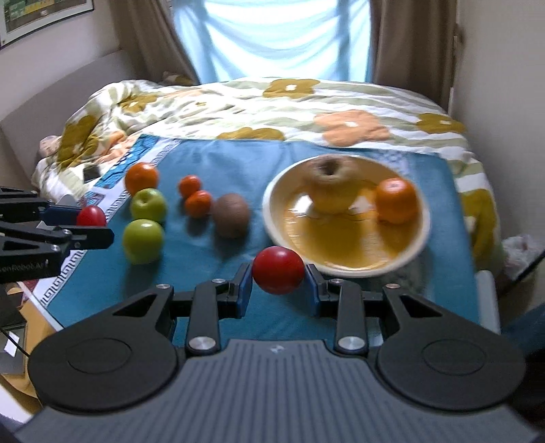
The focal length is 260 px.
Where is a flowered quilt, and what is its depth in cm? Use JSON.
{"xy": [336, 114], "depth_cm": 94.3}
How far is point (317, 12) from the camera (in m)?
1.20
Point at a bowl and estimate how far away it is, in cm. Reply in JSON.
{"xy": [286, 189], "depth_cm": 34.2}
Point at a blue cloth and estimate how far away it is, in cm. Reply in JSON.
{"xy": [230, 39], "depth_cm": 142.9}
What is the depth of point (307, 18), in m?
1.24
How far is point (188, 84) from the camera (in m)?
1.61
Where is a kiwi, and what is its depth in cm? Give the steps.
Location: (230, 210)
Endpoints: (214, 221), (249, 210)
Apparent size = √((249 − 214)² + (221 − 210)²) = 37 px
Actual size ≈ 4.6 cm
Depth = focal length × actual size ÷ apparent size = 260 × 4.6 ÷ 37 = 32.3 cm
